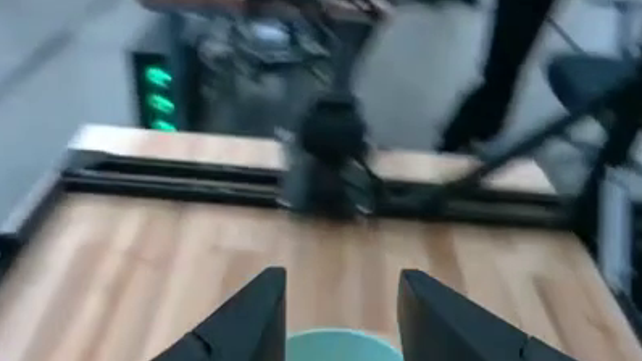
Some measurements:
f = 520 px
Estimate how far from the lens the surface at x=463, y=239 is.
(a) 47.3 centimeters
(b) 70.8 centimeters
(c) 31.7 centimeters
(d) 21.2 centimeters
b
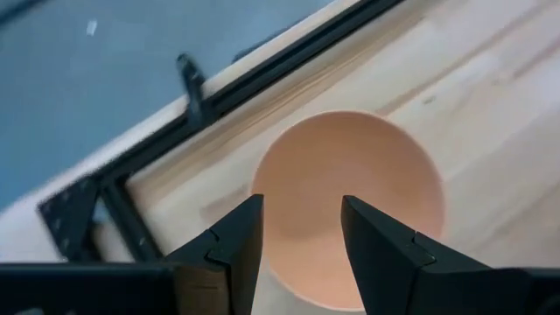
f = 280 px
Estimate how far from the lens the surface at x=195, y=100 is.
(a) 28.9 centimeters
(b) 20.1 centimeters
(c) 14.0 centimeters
a
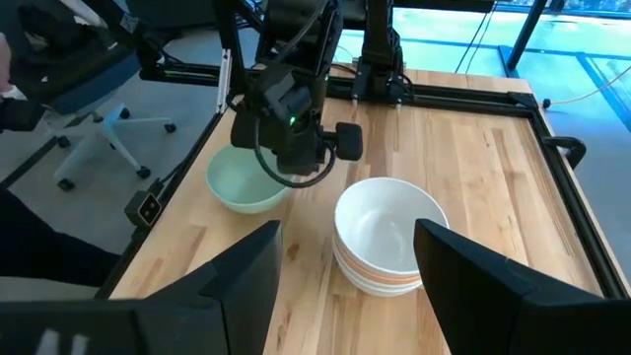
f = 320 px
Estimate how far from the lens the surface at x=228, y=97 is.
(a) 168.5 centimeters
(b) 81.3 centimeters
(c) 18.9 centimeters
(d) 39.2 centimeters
b
